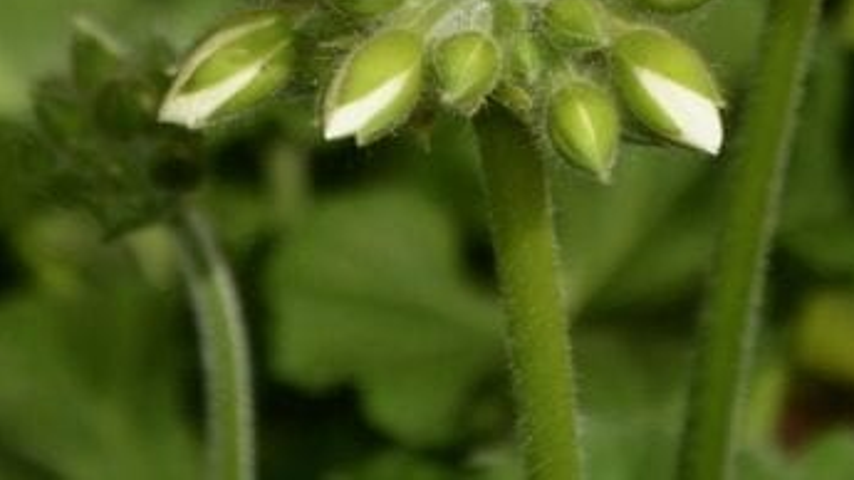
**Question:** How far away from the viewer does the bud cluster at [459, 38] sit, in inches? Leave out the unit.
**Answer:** 12.7

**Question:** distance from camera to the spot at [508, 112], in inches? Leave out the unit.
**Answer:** 13.1

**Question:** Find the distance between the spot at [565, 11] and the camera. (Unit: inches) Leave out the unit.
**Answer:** 12.9

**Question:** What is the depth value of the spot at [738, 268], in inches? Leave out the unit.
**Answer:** 14.2

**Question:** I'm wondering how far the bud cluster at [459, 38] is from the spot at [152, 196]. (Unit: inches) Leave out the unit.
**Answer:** 2.4

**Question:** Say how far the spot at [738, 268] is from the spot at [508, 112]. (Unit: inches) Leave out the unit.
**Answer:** 1.4

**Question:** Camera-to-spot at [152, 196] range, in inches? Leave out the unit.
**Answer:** 14.8

